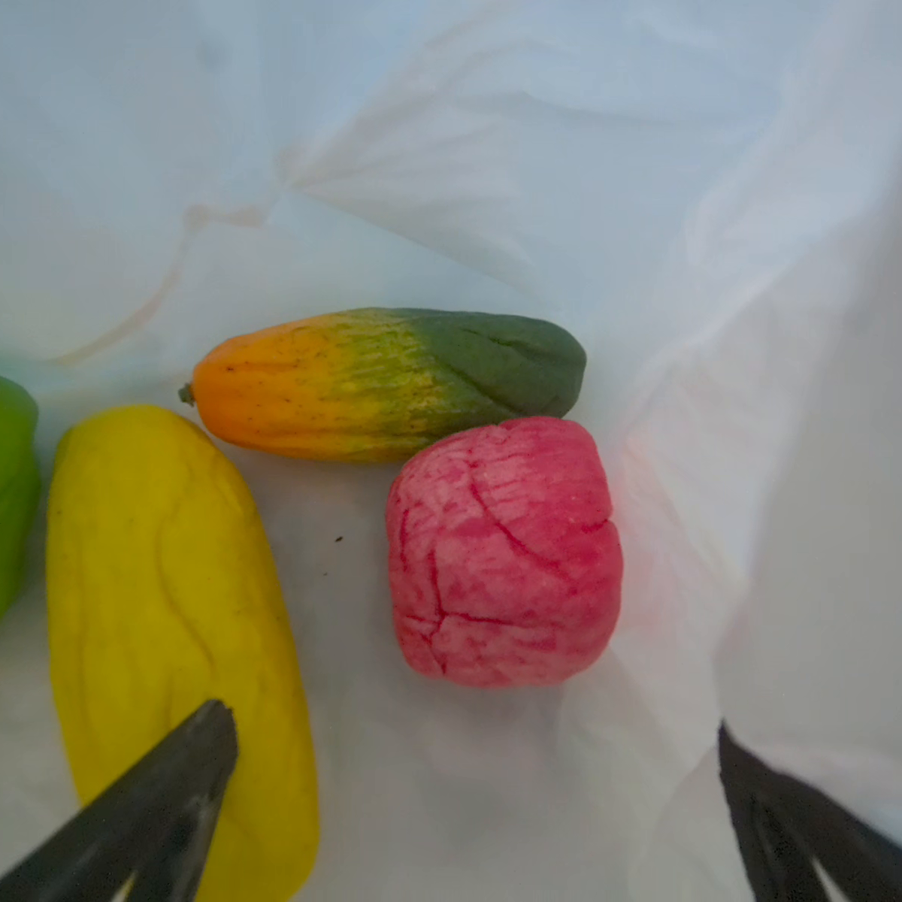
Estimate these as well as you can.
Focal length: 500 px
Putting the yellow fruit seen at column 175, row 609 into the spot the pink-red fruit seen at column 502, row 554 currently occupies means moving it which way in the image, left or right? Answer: right
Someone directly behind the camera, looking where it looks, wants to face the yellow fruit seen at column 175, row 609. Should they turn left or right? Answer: left
